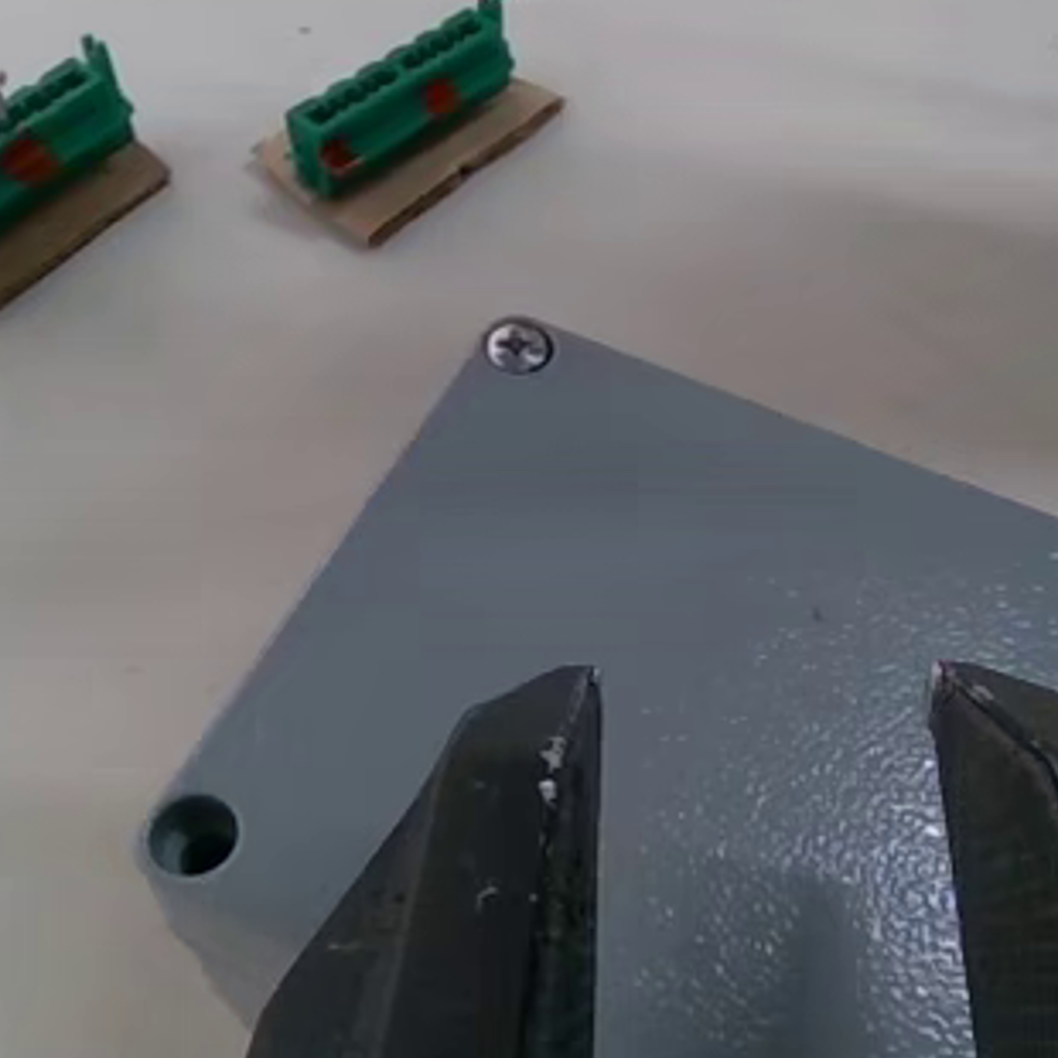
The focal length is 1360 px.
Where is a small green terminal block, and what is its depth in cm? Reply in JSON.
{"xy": [407, 93], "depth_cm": 22.9}
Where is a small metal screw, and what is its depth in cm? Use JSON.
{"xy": [520, 346], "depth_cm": 14.4}
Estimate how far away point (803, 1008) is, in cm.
10.8
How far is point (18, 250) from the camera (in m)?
0.219
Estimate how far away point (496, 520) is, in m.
0.132
